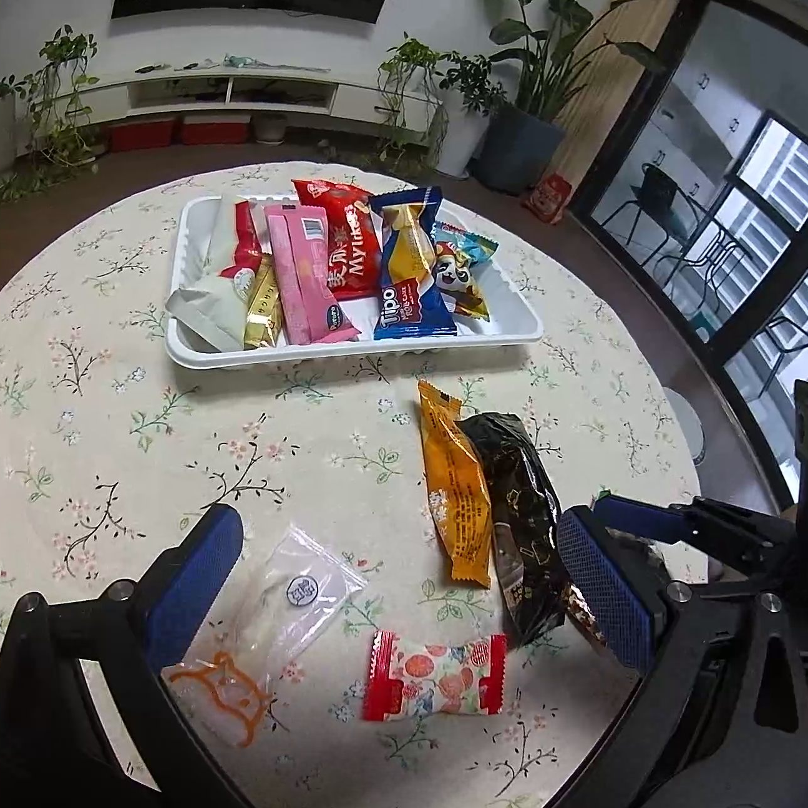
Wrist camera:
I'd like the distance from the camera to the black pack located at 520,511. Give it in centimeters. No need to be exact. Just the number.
22
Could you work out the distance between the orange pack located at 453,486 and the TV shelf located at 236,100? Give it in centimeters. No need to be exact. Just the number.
194
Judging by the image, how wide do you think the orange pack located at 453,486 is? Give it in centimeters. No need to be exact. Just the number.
4
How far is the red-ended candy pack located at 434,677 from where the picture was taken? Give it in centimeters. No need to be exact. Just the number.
17
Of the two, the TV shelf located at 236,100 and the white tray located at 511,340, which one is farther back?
TV shelf
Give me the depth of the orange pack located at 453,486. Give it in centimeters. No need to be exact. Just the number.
23
